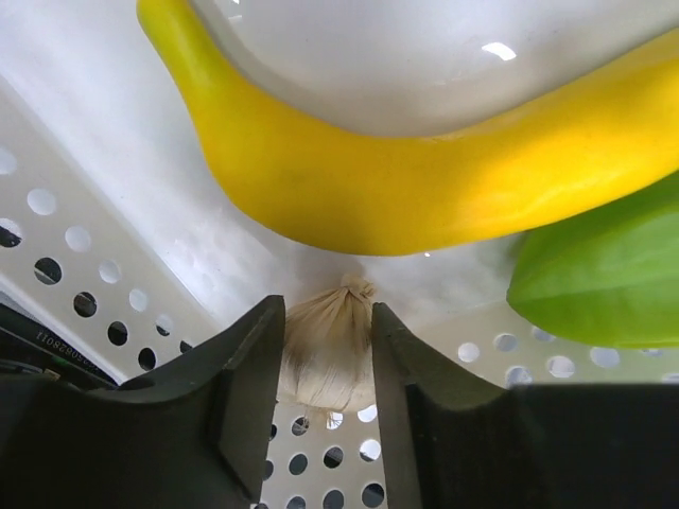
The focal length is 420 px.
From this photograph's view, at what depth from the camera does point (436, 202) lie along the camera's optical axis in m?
0.107

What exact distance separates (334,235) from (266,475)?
0.100 metres

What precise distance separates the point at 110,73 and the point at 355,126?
0.242ft

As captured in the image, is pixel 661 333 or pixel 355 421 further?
pixel 355 421

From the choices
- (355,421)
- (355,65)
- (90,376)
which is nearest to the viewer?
(355,65)

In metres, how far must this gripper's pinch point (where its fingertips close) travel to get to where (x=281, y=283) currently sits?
0.029

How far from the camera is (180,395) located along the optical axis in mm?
63

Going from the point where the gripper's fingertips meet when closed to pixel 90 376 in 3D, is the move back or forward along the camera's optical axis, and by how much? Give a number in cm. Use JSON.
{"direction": "forward", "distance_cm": 5.2}

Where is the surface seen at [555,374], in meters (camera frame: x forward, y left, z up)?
(0.145, -0.075, -0.041)

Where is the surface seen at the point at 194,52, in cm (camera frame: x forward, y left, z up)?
(10.6, 3.8, 5.4)

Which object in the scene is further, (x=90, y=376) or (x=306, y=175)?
(x=90, y=376)

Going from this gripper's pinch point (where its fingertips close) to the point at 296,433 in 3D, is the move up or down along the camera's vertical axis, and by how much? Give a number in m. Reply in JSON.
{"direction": "down", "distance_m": 0.050}

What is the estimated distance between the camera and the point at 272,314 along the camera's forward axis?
0.125 meters

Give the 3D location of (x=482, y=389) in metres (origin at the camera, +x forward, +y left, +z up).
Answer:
(0.072, -0.024, -0.023)

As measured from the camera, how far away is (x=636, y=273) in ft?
0.388

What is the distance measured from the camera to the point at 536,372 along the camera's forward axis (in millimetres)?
148

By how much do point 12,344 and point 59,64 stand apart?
133 millimetres

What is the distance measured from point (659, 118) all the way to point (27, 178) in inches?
6.63

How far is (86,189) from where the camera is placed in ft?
0.447

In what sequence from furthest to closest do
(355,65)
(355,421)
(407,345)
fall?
(355,421) > (355,65) > (407,345)

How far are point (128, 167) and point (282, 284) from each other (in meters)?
0.070

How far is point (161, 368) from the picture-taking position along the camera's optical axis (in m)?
0.085

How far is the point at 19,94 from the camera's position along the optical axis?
0.396 ft

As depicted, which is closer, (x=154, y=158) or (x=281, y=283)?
(x=154, y=158)

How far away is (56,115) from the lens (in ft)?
0.415

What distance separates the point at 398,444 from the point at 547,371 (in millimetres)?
98

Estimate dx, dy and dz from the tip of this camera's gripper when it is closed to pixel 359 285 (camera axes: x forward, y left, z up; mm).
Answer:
(13, -13, 9)
